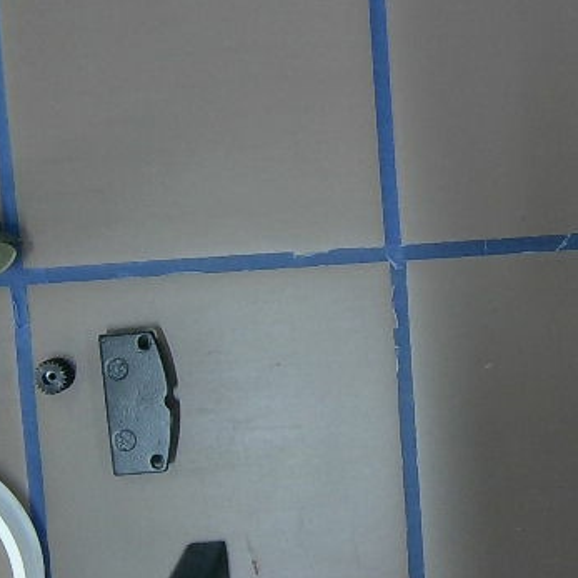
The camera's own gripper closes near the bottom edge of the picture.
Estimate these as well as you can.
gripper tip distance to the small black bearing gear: 391mm
